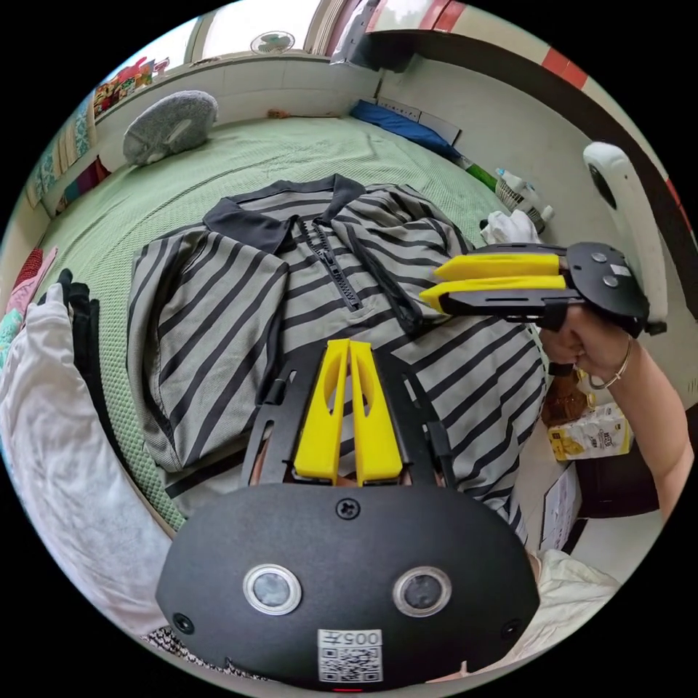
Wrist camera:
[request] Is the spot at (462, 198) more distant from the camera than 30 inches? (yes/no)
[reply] No.
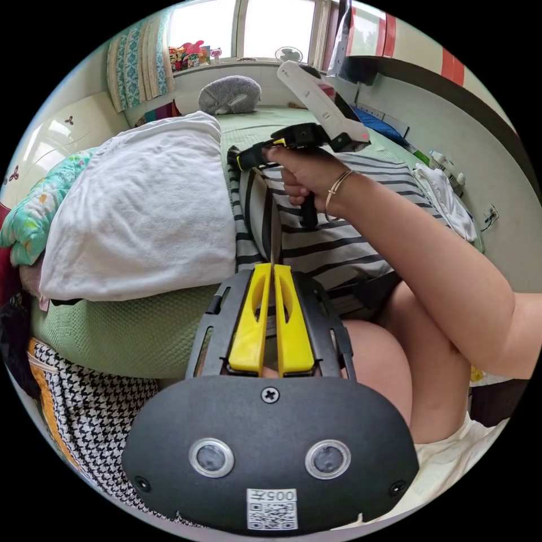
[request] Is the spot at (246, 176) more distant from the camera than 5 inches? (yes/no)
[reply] Yes.
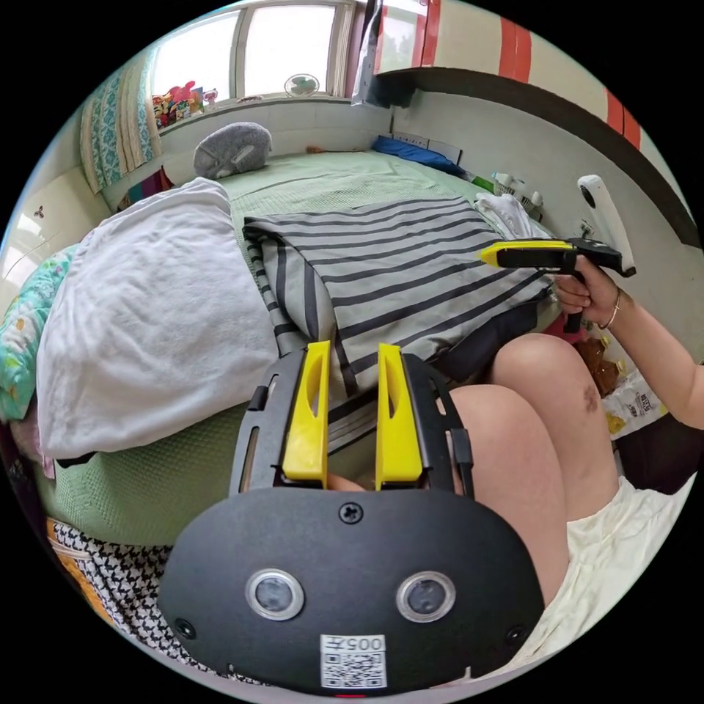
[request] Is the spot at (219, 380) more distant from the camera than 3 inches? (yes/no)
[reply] Yes.
